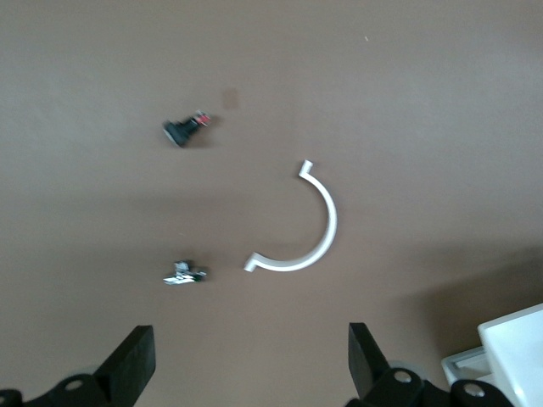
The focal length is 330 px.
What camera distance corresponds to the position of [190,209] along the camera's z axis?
0.517 meters

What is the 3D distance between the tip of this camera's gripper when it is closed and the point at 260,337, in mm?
419

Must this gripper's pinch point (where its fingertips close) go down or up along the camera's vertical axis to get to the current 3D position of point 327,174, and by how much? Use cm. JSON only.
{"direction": "up", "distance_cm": 11.3}

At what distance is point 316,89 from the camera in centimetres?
48.2

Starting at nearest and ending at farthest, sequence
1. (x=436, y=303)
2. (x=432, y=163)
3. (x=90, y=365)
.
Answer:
(x=432, y=163)
(x=436, y=303)
(x=90, y=365)

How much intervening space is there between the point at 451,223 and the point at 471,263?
0.245ft

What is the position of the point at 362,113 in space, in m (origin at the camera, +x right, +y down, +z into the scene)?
(0.131, -0.139, 0.486)

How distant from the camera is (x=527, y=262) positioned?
517 mm

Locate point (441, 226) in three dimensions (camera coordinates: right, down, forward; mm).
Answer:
(262, 31, 511)

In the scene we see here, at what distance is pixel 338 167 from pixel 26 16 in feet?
1.662

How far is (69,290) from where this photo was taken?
1.794 feet

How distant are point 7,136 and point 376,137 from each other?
56.7 centimetres

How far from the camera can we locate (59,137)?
504mm

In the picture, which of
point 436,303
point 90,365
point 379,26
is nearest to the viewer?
point 379,26

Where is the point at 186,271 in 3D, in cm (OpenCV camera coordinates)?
(-14.0, 10.3, 52.2)

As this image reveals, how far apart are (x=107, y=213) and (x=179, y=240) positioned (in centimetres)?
12.3

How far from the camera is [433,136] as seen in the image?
1.602 feet

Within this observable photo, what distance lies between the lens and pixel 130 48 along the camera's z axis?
479 millimetres

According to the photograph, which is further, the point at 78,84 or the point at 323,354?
the point at 323,354

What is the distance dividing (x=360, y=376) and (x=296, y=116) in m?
0.412

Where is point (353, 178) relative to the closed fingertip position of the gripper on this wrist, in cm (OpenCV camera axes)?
(13.1, -10.6, 33.8)

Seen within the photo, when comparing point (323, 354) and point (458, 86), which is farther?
point (323, 354)

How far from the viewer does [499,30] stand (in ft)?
1.516

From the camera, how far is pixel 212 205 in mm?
515

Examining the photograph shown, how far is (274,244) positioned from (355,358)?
1.271 feet

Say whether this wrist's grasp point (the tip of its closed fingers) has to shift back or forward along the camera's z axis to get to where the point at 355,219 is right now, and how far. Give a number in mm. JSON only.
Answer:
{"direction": "forward", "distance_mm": 349}

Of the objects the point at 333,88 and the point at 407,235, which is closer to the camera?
the point at 333,88
